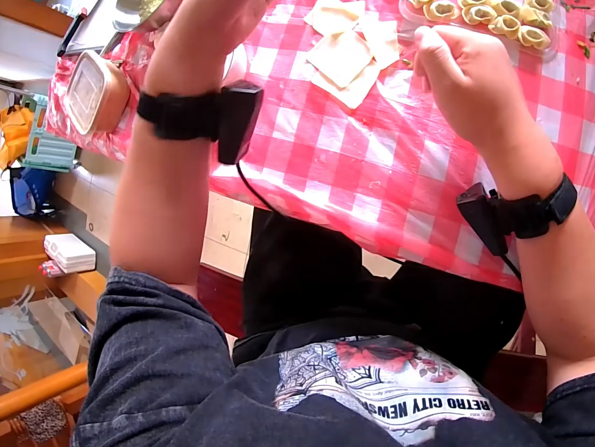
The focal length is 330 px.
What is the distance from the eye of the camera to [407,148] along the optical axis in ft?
1.07

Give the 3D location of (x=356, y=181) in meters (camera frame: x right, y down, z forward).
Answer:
(0.064, -0.046, 0.353)

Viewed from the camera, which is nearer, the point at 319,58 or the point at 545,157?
the point at 545,157

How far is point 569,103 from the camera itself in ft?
0.82

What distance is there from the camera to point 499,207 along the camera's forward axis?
25.2cm

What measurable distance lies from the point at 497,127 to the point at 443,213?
0.13 meters

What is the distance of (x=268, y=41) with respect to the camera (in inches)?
15.14

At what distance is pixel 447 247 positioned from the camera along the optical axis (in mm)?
319

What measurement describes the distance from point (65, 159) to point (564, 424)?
90.32 inches

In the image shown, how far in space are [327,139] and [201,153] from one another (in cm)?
14.5

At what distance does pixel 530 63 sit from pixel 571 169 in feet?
0.42

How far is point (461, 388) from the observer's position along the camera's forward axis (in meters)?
0.26

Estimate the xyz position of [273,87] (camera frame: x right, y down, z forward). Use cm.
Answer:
(-3.5, -16.7, 38.5)

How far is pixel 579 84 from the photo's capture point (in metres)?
0.24

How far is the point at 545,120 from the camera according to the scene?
0.26m

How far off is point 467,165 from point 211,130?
9.92 inches

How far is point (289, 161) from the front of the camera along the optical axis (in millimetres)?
381

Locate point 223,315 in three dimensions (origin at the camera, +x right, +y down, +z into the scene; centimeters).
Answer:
(-17.9, 21.2, 73.5)

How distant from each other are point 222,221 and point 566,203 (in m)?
1.17
